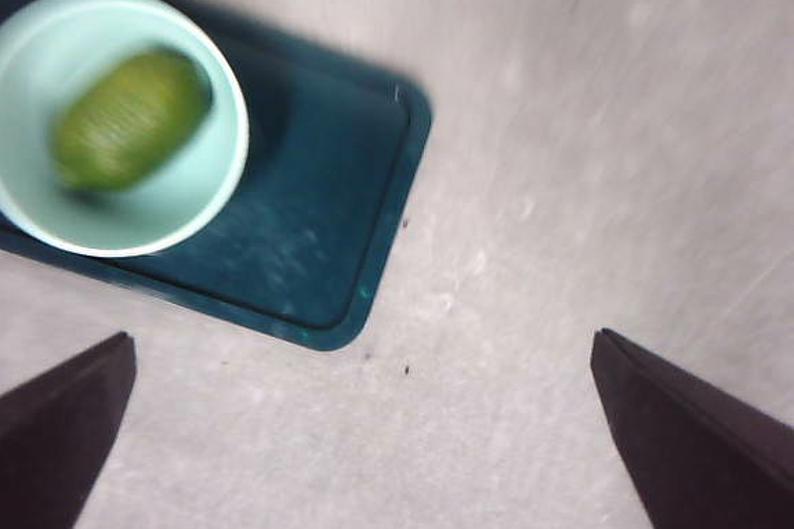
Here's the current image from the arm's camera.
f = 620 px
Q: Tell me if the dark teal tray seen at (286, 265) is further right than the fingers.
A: No.
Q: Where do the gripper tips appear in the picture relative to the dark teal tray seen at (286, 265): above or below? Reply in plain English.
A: The gripper tips appear below the dark teal tray seen at (286, 265) in the picture.
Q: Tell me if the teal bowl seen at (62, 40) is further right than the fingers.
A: No.
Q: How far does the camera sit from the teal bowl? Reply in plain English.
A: Approximately 29.2 centimetres.
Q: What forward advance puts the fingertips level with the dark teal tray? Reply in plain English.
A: 20.7 centimetres forward.
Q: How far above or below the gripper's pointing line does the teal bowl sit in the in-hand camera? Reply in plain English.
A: 3.7 centimetres up in the wrist view.
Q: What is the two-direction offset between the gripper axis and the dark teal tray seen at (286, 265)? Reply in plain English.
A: Move the gripper 4.3 centimetres left and 8.7 centimetres down.
